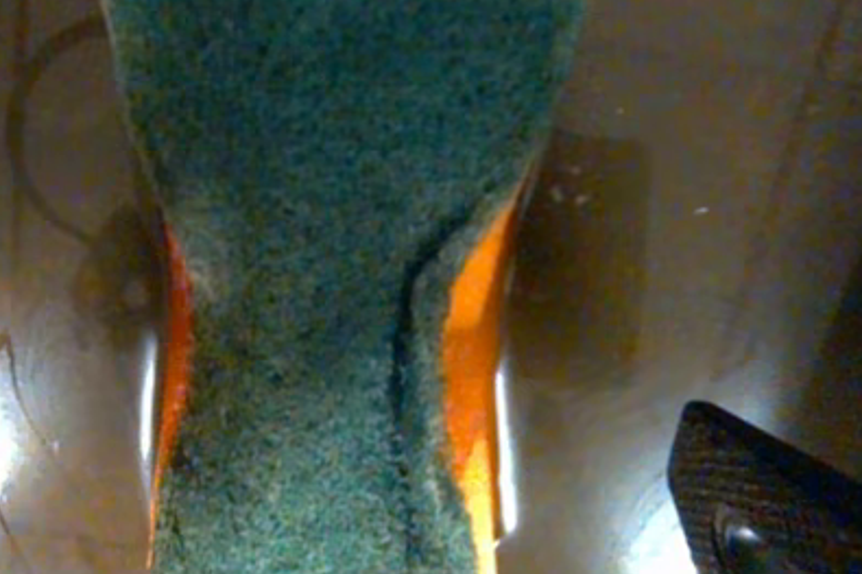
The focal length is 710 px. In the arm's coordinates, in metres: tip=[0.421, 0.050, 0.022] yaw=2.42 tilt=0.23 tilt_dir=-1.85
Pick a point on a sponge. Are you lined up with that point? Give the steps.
Sponge: pixel (341, 55)
Going straight down, the gripper lands at: (320, 446)
Error right in the picture ≈ 0.003 m
Error up in the picture ≈ 0.052 m
Picture right, in the arm's axes = (cos(yaw), sin(yaw)) = (cos(2.42), sin(2.42)) = (-0.751, 0.661)
Picture up, in the arm's axes = (-sin(yaw), cos(yaw)) = (-0.661, -0.751)
Move = error right × picture right + error up × picture up = 0.003 × (-0.751, 0.661) + 0.052 × (-0.661, -0.751) = (-0.037, -0.037) m
New position = tip + move = (0.421, 0.050) + (-0.037, -0.037) = (0.384, 0.013) m
Distance to move = √((-0.037)² + (-0.037)²) = 0.052 m
Lined up (within 0.02 m)? 0.052 ≥ 0.02, so no
